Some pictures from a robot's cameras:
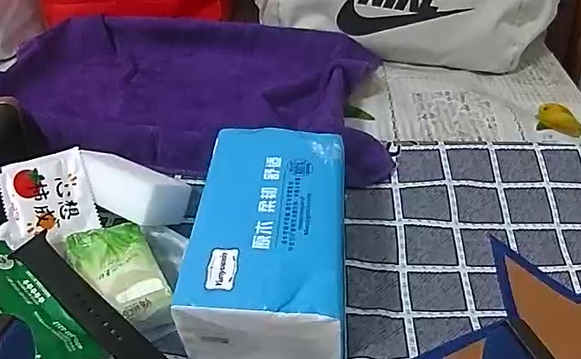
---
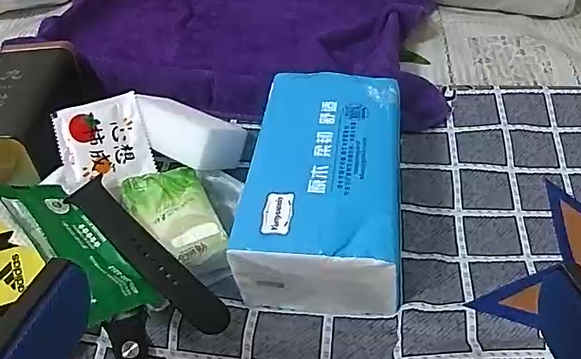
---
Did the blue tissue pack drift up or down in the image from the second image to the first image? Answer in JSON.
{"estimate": "down"}
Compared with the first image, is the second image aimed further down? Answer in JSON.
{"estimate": "yes"}
